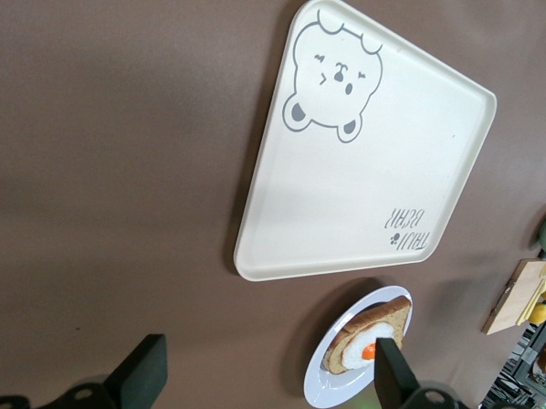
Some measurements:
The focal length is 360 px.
(1) Cropping away the half of the image with the fried egg @ (358, 355), which half would be kept, right or left?
Solution: left
(2) Would you be wrong to say the fried egg @ (358, 355) is in neither the centre nor the left of the picture?
Solution: no
